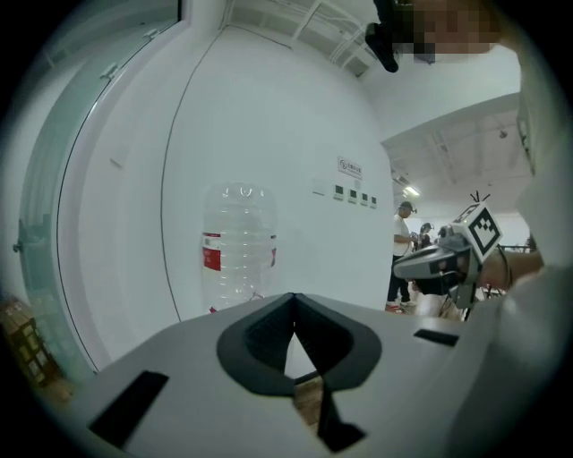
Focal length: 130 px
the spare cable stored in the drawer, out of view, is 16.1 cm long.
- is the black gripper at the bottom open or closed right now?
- its fingertips look closed, meeting at the far end.
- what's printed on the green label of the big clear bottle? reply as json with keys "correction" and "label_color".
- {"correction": "the label isn't green, it's red and white, and the print is too small to read", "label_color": "red and white"}
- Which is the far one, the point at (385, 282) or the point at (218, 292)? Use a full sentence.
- Ranking the point at (385, 282) and the point at (218, 292) by depth, the farther comes out as the point at (385, 282).
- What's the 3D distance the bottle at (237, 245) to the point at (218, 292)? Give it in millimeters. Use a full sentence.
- Taking depth into account, the bottle at (237, 245) and the point at (218, 292) are 170mm apart.
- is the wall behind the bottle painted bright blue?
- no, it's white.
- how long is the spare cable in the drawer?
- the spare cable is 16.1 cm long.
